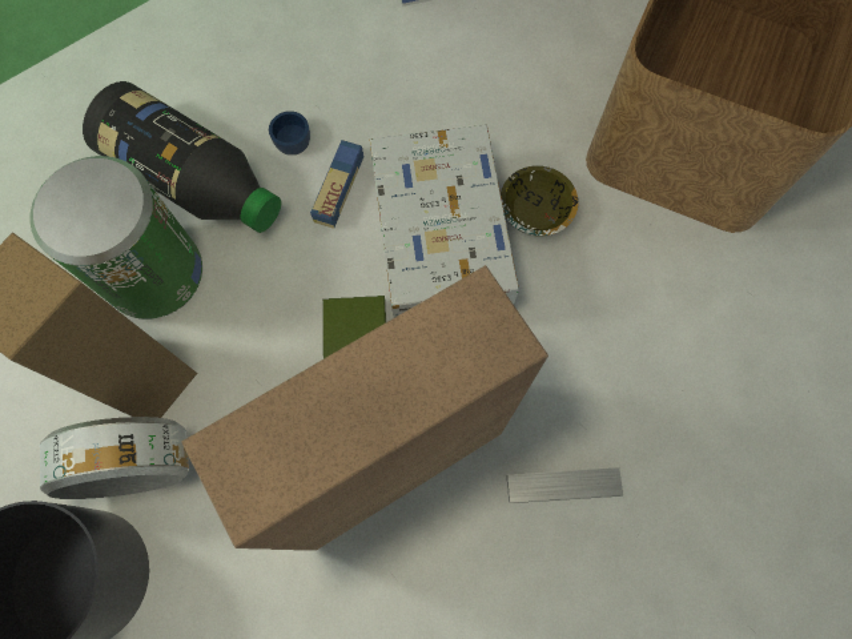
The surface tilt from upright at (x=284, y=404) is 90°.
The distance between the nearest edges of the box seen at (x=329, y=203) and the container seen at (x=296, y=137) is 27 millimeters.
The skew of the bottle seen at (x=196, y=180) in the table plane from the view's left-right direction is 34°.
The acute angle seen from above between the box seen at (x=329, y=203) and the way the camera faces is 19°.
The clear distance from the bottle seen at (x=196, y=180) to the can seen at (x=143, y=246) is 11 millimeters.
